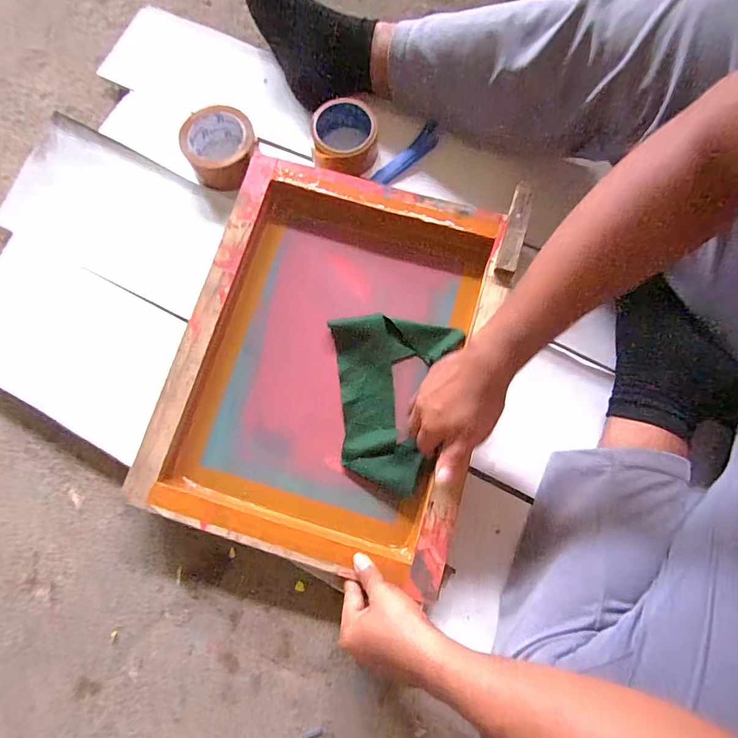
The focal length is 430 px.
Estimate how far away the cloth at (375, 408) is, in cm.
53.1
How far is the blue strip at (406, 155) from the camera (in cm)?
61.2
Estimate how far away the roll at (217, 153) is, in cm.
58.7
